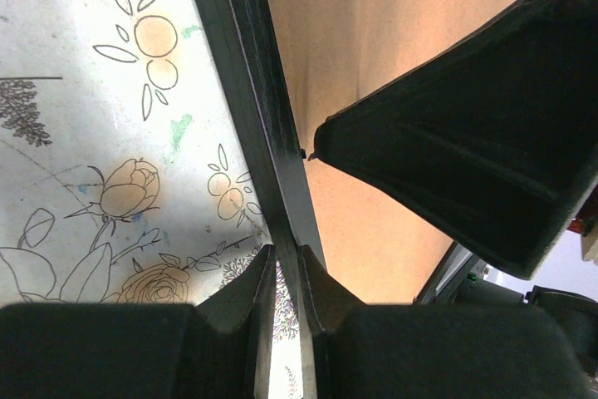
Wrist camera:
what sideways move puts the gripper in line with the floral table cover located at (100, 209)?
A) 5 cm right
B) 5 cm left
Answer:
B
